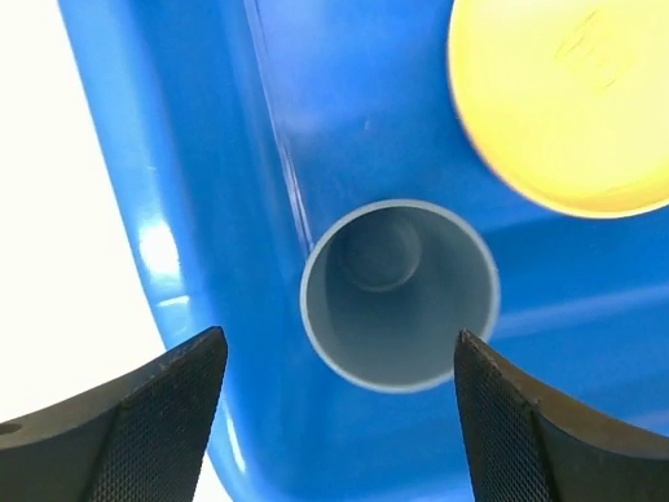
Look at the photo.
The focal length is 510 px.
From where the camera stands, is the spot at <115, 230> or the spot at <255, 386> closer?
=> the spot at <255, 386>
Is the spot at <259, 261> farther from the camera than the spot at <139, 144>? Answer yes or no.
=> yes
Please tell me the depth of the spot at <500, 127> as seen from the camera.
=> 316 mm
Range to the spot at <417, 124>?
=> 336 mm
For the log: distance between the spot at <259, 261> and the spot at <139, 144>?
=> 103 mm
